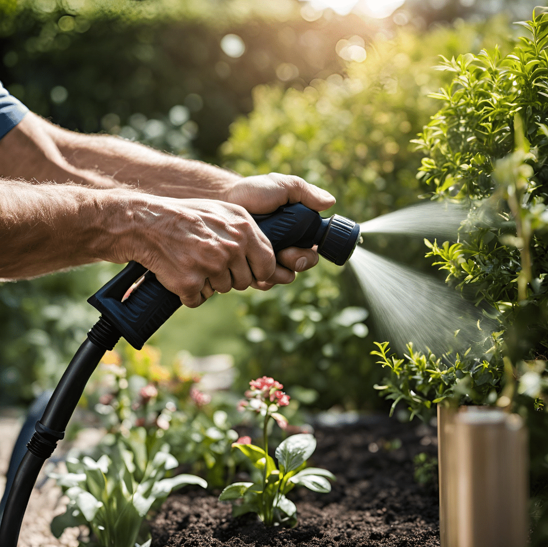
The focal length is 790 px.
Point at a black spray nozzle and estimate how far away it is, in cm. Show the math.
Pixel: (167, 302)
Endpoints: (92, 335), (351, 221)
Size in pixels = √((351 − 92)² + (335 − 221)²) = 283 px
Real size ≈ 26.7 cm
Depth = focal length × real size / size in pixels = 790 × 26.7 / 283 = 74.5 cm
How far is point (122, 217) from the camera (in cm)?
74.2
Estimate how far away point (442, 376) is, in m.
0.702
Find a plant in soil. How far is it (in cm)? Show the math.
Pixel: (265, 466)
Endpoints: (271, 378), (277, 525)
Size in pixels = √((277 − 271)² + (525 − 378)²) = 147 px
Real size ≈ 15.1 cm
Depth = focal length × real size / size in pixels = 790 × 15.1 / 147 = 81.1 cm
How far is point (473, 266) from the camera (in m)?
0.700
